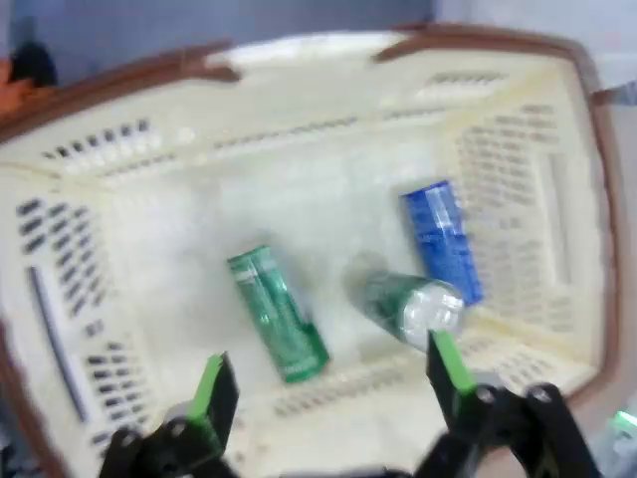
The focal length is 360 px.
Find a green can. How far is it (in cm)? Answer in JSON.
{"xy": [277, 314], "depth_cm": 30.9}
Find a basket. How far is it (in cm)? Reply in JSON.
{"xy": [119, 200], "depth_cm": 30.6}
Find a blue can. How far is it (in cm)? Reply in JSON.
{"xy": [444, 238], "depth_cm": 32.5}
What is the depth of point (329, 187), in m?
0.351
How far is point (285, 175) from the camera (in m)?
0.342
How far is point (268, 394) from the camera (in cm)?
34.3
